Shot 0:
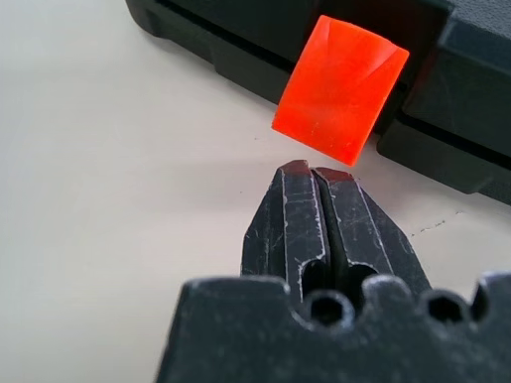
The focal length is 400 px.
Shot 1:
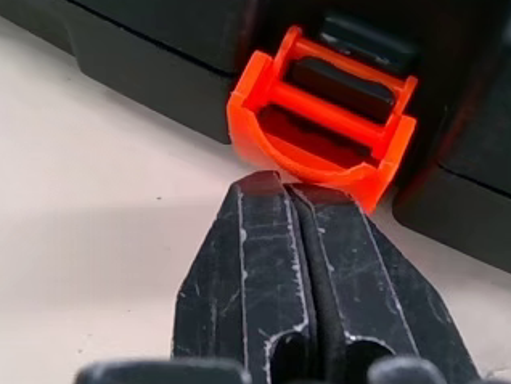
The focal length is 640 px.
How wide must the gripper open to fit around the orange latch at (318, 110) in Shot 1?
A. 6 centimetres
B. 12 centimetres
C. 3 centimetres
C. 3 centimetres
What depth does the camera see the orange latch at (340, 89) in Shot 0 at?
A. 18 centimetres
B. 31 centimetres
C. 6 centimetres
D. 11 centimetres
D. 11 centimetres
